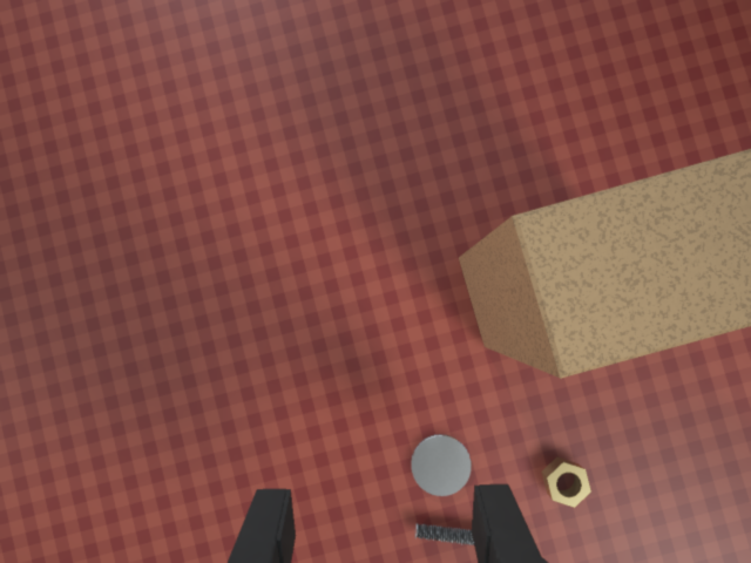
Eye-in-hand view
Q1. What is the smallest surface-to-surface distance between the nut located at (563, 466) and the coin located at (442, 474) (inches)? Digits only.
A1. 1

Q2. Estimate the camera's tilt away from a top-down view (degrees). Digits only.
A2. 4

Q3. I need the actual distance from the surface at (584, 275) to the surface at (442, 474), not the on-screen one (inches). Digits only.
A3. 4

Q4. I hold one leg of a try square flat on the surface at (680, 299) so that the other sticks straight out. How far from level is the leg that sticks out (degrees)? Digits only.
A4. 90

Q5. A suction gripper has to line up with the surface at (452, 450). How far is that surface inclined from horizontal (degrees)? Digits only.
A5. 0

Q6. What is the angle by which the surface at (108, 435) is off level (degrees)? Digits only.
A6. 0

